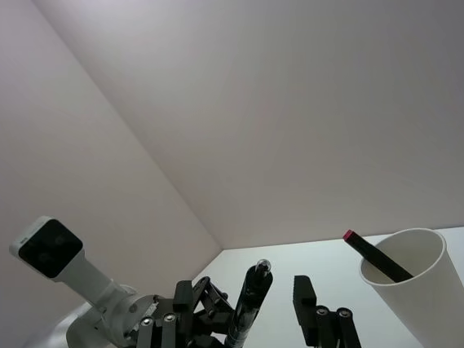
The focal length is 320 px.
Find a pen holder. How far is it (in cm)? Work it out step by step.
Pixel: (430, 301)
Edge pixels: (399, 318), (454, 269)
Size in the image = √((454 − 399)² + (318 − 269)²) = 74 px
True size ≈ 7.2 cm
Depth = focal length × true size ÷ size in the image = 320 × 7.2 ÷ 74 = 31.1 cm
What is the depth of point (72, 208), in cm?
80.9
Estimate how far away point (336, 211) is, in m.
0.625
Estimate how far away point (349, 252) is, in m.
0.597
